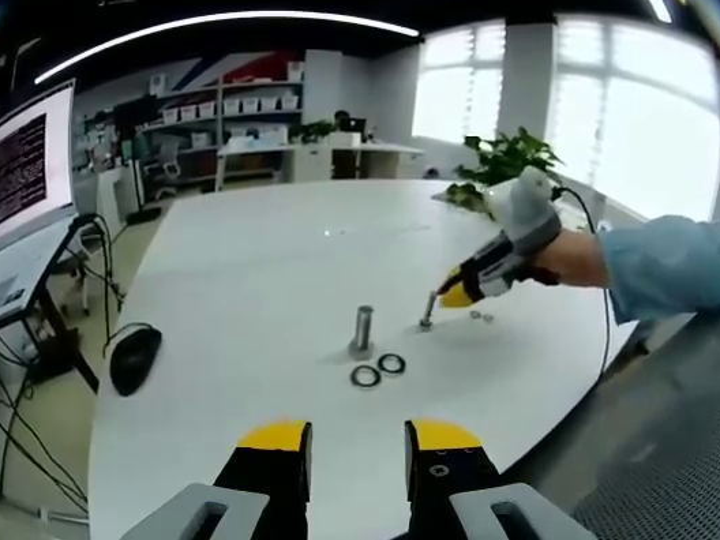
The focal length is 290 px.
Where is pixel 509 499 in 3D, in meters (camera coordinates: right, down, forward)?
(0.038, 0.056, 0.047)

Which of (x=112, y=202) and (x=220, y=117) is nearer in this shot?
(x=112, y=202)

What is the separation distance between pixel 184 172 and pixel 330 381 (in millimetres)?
5726

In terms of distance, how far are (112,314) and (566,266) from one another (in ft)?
8.103

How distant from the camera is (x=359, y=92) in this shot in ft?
17.145

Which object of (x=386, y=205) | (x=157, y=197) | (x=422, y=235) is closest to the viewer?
(x=422, y=235)

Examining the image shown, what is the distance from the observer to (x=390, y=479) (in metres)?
0.214

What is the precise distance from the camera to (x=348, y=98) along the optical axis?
522.3 cm

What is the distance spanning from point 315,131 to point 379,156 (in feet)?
3.073

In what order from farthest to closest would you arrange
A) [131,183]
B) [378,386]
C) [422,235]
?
[131,183] → [422,235] → [378,386]

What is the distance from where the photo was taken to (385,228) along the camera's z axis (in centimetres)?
76.3

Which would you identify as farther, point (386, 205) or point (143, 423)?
point (386, 205)

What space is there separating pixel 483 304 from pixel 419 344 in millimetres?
172

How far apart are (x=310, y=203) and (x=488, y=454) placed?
862 mm

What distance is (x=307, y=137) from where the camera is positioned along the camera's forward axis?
3.390 m

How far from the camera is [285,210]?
85.2 centimetres

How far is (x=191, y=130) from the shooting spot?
14.713 feet

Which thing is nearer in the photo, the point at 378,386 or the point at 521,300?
the point at 378,386

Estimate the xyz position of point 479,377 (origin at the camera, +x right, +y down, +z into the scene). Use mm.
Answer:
(155, 134, 331)

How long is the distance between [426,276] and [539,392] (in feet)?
1.001

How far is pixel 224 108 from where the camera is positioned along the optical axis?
4516 millimetres

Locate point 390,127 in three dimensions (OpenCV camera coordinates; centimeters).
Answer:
(59.4, -274.1, 506.4)

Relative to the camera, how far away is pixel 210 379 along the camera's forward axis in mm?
296
